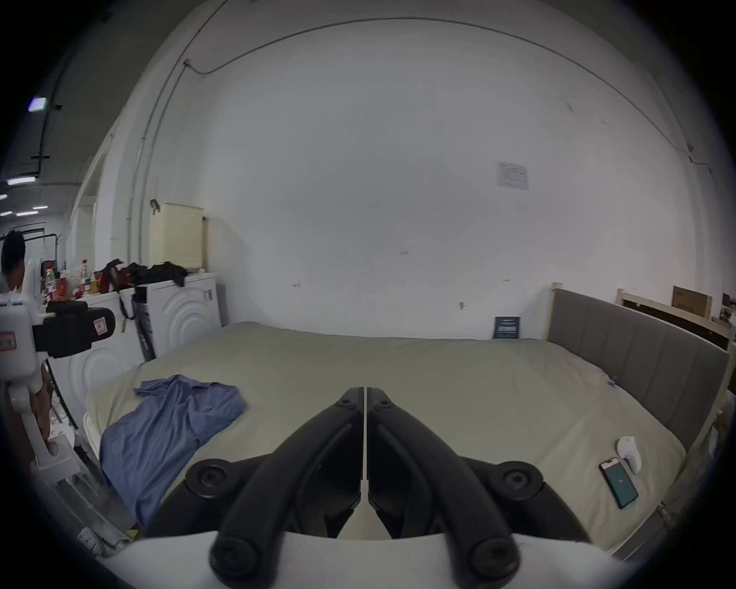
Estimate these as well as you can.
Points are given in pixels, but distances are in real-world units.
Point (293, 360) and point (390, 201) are 94.8 centimeters apart.
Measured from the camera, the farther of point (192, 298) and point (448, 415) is point (192, 298).
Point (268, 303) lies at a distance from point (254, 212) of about 62.4 centimeters.
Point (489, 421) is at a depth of 48.1 centimeters.
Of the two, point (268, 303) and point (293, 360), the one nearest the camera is point (293, 360).
